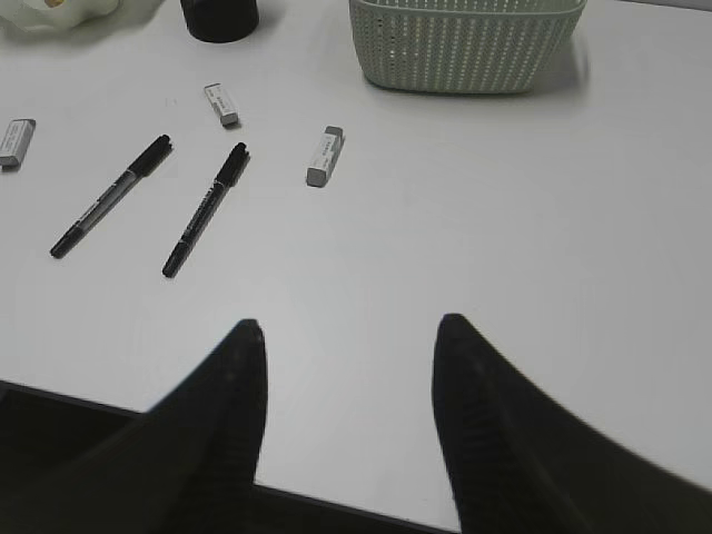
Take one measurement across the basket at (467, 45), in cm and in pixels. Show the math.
Actual size ≈ 17.9 cm
Edges: (355, 47), (559, 47)
Size in pixels = 559 − 355 = 204 px
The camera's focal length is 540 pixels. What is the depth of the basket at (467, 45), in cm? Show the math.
Distance from the camera = focal length × actual size ÷ size in pixels = 540 × 17.9 ÷ 204 = 47.4 cm
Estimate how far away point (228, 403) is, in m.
0.09
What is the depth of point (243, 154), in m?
0.47
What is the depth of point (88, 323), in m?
0.38
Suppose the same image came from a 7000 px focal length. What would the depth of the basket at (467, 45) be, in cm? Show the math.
Distance from the camera = focal length × actual size ÷ size in pixels = 7000 × 17.9 ÷ 204 = 614.2 cm
